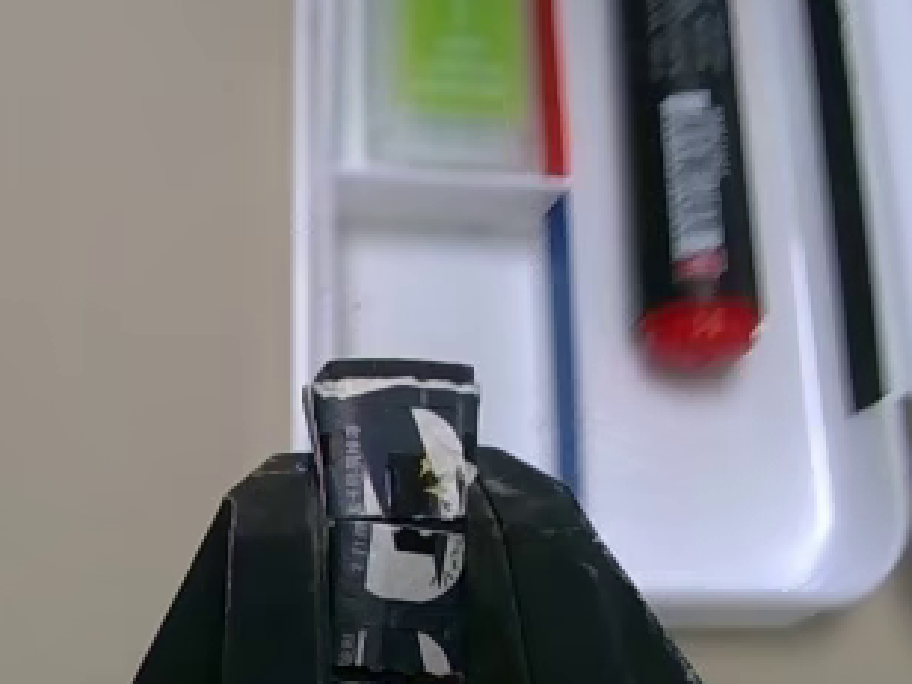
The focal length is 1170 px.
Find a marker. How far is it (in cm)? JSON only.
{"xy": [700, 300], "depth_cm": 16.8}
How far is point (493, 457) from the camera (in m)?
0.118
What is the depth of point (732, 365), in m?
0.179
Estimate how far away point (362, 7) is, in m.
0.182
